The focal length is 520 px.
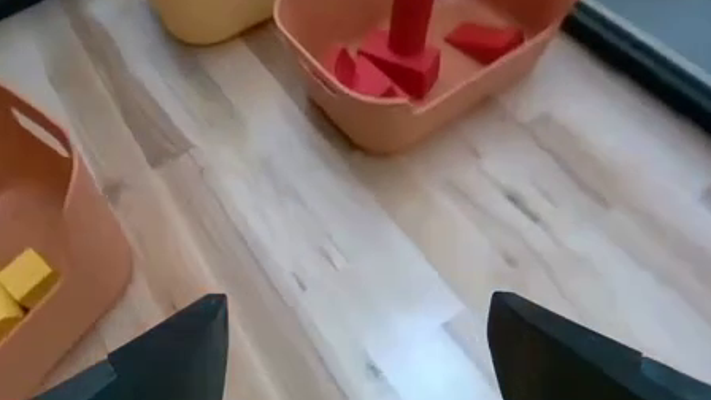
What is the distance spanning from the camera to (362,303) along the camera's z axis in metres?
0.345

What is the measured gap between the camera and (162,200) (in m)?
0.396

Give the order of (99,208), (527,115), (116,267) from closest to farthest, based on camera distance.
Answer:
(99,208)
(116,267)
(527,115)

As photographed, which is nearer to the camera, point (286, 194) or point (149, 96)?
point (286, 194)

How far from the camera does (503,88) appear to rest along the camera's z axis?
1.424 feet

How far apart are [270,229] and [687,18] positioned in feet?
5.690

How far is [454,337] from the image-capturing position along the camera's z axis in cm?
33.1

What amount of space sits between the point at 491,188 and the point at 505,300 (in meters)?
0.297

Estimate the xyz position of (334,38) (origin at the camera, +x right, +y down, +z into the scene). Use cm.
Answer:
(-2.0, -13.8, 44.8)

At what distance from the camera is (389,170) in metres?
0.401

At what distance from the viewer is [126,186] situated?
405 millimetres

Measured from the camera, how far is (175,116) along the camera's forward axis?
441mm

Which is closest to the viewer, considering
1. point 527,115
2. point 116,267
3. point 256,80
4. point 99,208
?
point 99,208

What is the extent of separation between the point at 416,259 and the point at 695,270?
0.177m

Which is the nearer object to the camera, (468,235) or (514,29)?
(468,235)

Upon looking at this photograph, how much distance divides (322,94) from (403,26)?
0.079 m

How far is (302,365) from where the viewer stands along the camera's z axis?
324mm

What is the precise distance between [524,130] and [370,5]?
0.554 ft

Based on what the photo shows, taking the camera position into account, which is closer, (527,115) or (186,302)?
(186,302)

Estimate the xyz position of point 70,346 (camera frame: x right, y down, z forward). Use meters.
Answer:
(-0.193, 0.099, 0.325)

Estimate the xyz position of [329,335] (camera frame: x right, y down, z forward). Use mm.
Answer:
(-18, 90, 334)

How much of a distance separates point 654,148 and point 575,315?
0.150 m

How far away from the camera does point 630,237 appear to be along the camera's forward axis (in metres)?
0.363
